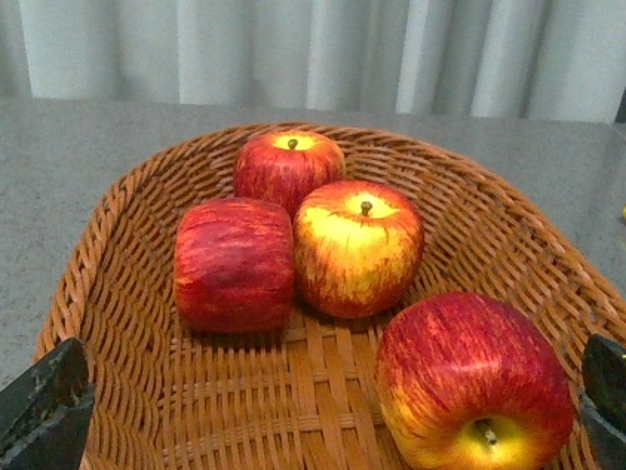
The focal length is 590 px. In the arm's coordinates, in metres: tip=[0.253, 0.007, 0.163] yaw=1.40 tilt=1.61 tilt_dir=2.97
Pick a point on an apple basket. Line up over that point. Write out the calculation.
Apple basket: pixel (244, 449)
Going straight down, the gripper lands: below the image
Offset right in the image ≈ -0.015 m
Offset up in the image ≈ 0.094 m
Image right, in the arm's axes = (cos(yaw), sin(yaw)) = (cos(1.40), sin(1.40)) = (0.170, 0.985)
Image up, in the arm's axes = (-sin(yaw), cos(yaw)) = (-0.985, 0.170)
Move = offset right × image right + offset up × image up = -0.015 × (0.170, 0.985) + 0.094 × (-0.985, 0.170) = (-0.095, 0.001) m
New position = tip + move = (0.253, 0.007) + (-0.095, 0.001) = (0.158, 0.008) m
Distance to move = √((-0.095)² + 0.001²) = 0.095 m
Already lined up (within 0.02 m)? 0.095 ≥ 0.02, so no
